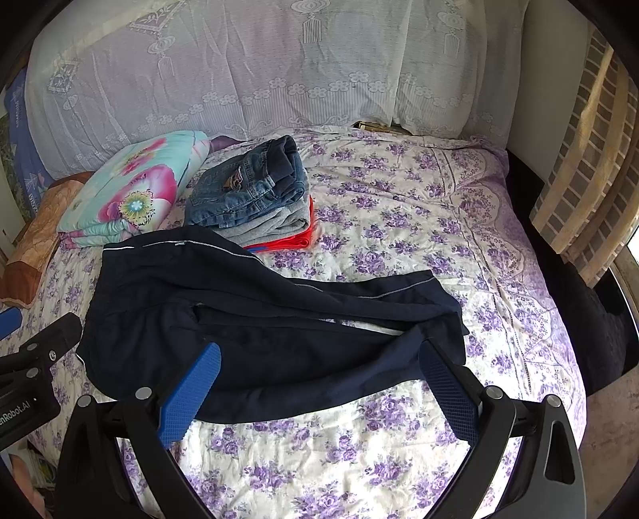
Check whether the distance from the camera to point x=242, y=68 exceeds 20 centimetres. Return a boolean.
True
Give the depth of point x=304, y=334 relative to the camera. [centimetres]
Roughly 37 centimetres
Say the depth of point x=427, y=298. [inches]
Roughly 16 inches
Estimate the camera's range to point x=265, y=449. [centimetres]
Roughly 26 centimetres
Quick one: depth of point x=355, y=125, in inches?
Roughly 25 inches
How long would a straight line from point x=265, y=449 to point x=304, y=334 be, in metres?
Roughly 0.19 metres
